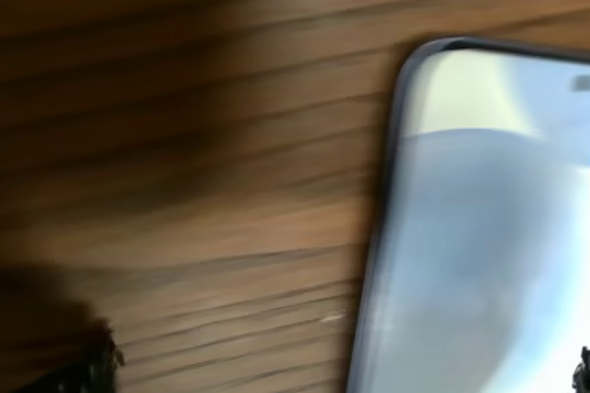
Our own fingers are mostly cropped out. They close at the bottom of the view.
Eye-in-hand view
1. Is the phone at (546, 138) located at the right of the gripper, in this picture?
yes
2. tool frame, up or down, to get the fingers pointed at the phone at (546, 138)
up
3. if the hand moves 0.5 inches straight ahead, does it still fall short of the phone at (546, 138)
yes
